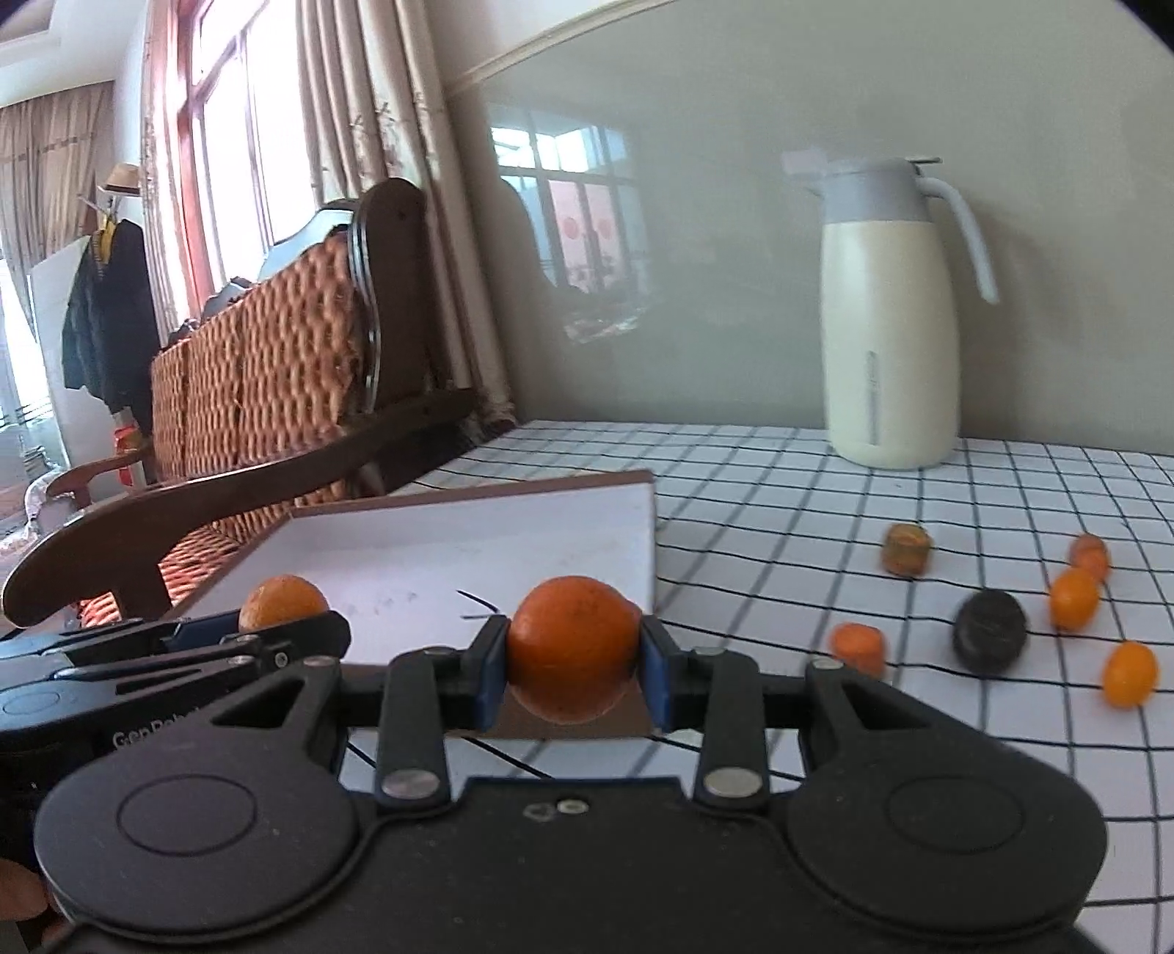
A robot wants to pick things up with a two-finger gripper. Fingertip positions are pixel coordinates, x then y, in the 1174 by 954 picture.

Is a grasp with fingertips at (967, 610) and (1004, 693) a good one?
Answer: Yes

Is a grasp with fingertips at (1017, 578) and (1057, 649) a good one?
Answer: No

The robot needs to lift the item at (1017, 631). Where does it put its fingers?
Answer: [[937, 626], [1034, 641]]

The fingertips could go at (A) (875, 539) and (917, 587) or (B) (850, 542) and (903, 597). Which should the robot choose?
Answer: A

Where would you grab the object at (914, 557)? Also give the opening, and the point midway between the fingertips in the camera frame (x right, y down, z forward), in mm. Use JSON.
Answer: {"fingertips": [[866, 555], [945, 564]], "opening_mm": 54, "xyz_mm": [202, 37, 293]}

